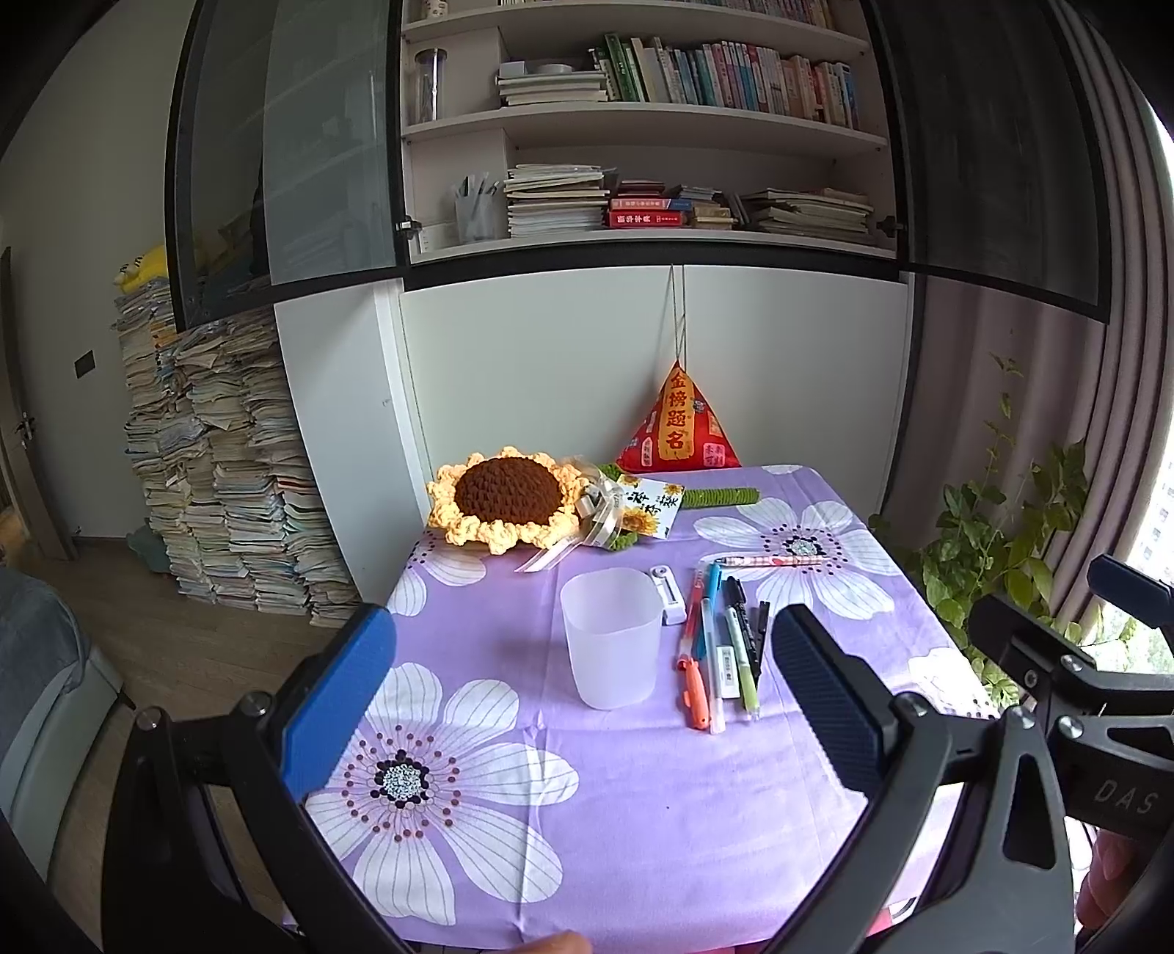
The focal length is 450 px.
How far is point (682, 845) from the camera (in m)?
0.219
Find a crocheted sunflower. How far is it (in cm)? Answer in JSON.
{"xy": [507, 507], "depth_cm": 51.4}
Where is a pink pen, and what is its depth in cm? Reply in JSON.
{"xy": [771, 562], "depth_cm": 47.0}
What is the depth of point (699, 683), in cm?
33.4
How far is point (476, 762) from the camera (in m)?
0.286
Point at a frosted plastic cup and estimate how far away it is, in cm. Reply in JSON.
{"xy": [611, 637], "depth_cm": 28.8}
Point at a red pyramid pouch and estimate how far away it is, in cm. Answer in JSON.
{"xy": [679, 430], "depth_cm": 72.9}
